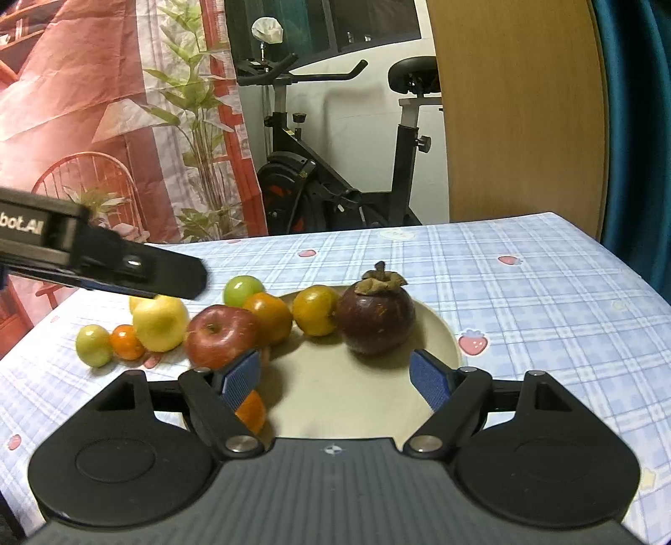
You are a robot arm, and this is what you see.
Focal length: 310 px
<question>How much is the distance from the spot at column 244, row 22 to the spot at column 190, row 307, in cm? No need to be exact.</question>
<answer>approximately 183 centimeters</answer>
<question>i need the depth for the spot at column 236, row 21
(Unit: cm) No need to be exact.</question>
<answer>approximately 129 centimeters</answer>
<question>From this vantage point, how far off is the spot at column 218, row 406, in cm? No need to be exact.</question>
<answer>approximately 7 centimeters</answer>
<question>What's the distance from my viewpoint to the spot at column 540, row 323, in cm? No need to be exact.</question>
<answer>approximately 23 centimeters</answer>
<question>Which is farther from the spot the photo was taken from, the spot at column 190, row 307 or the spot at column 89, row 136?</question>
<answer>the spot at column 89, row 136</answer>
<question>Camera distance of the spot at column 448, row 140, in cm? No need to be exact.</question>
<answer>approximately 52 centimeters</answer>
<question>i need the depth for the spot at column 244, row 22
(Unit: cm) No need to be exact.</question>
<answer>approximately 132 centimeters</answer>
